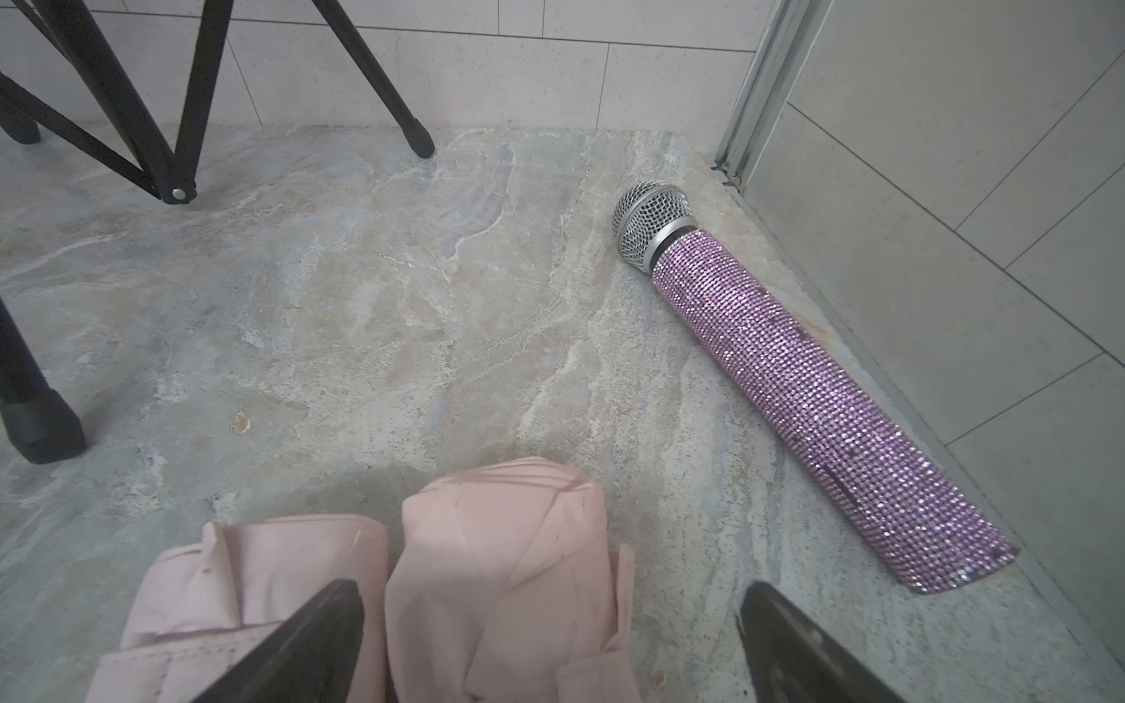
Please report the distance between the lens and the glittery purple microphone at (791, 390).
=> roughly 18 cm
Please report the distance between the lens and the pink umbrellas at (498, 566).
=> roughly 11 cm
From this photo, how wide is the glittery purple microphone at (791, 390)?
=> roughly 4 cm
